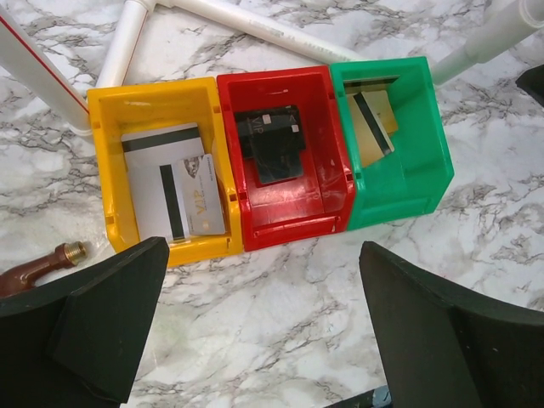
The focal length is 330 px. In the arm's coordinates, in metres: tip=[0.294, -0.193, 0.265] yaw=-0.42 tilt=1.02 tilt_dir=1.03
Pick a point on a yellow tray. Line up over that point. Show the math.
Yellow tray: at (134, 108)
Going straight down, the gripper lands at: (228, 252)
Offset right in the picture ≈ -0.098 m
Offset up in the picture ≈ 0.143 m
Picture right, in the arm's axes = (cos(yaw), sin(yaw)) = (cos(-0.42), sin(-0.42)) = (0.913, -0.408)
Picture up, in the arm's axes = (-sin(yaw), cos(yaw)) = (0.408, 0.913)
Move = offset right × picture right + offset up × picture up = -0.098 × (0.913, -0.408) + 0.143 × (0.408, 0.913) = (-0.031, 0.171) m
Target = tip + move = (0.294, -0.193) + (-0.031, 0.171) = (0.263, -0.022) m
Length of the move = √((-0.031)² + 0.171²) = 0.174 m
Lined up to begin with (within 0.02 m)? 0.174 ≥ 0.02, so no
